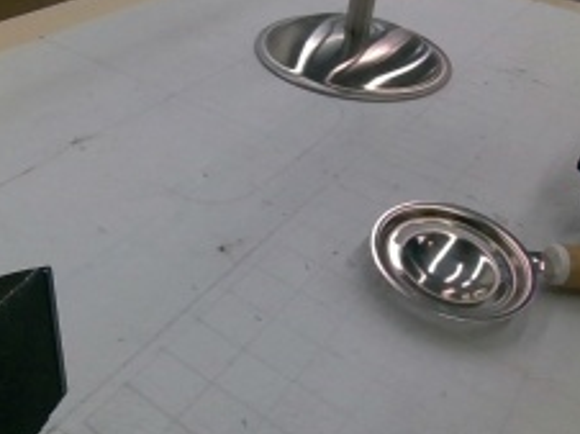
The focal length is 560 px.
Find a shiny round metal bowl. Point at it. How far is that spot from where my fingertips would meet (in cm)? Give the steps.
Where the fingertips would meet: at (322, 291), depth ~ 11.2 cm
Shiny round metal bowl: at (450, 260), depth ~ 26.3 cm
Forward = object depth - fingertip depth = 26.3 - 11.2 = 15.1 cm
Right of the fingertips ~ 7.5 cm
Down from the fingertips ~ -0.5 cm
Total distance = sqrt(forward**2 + right**2 + down**2) = sqrt(15.1**2 + 7.5**2 + (-0.5)**2) = 16.9 cm
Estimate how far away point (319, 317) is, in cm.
23.0
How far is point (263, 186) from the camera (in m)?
0.295
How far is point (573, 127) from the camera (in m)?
0.376
